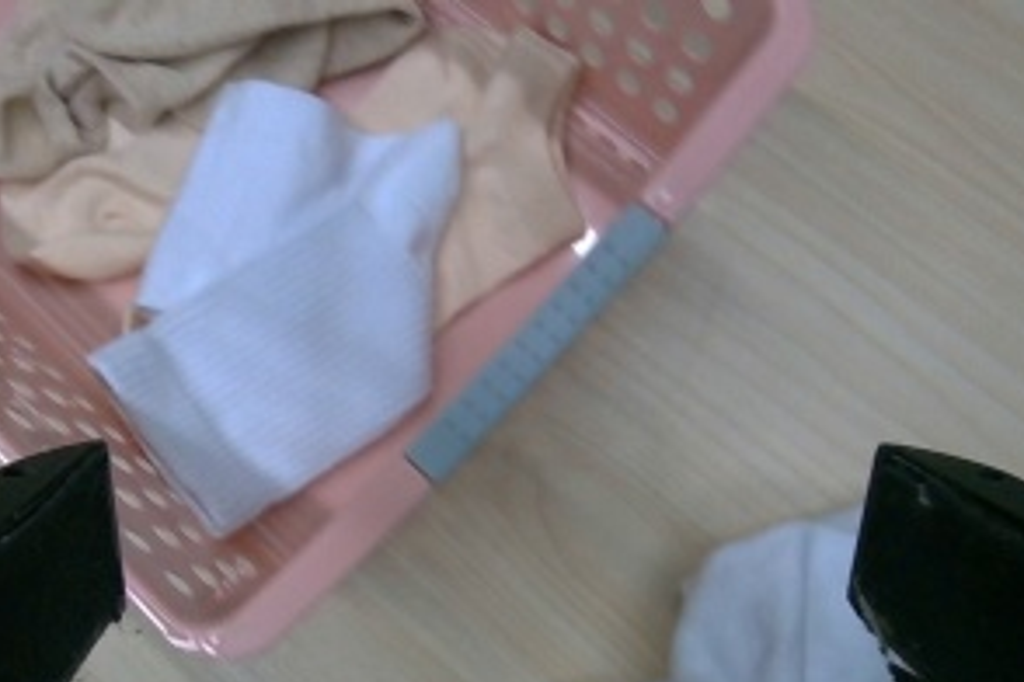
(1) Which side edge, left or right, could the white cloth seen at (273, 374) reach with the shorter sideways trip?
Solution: Left
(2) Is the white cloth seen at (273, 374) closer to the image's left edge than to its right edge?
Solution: Yes
